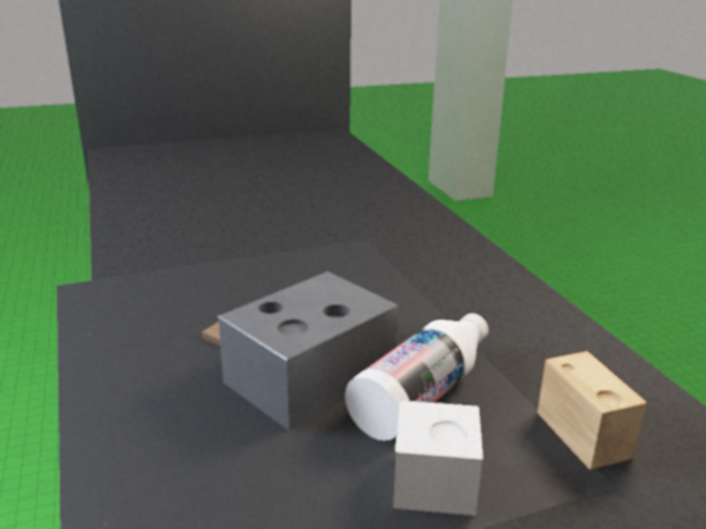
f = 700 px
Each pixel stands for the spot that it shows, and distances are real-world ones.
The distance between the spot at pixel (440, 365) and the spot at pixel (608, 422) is 15 cm.
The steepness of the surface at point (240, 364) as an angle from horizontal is 90 degrees.
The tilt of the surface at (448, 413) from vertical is 88 degrees.
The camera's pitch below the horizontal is 26 degrees.
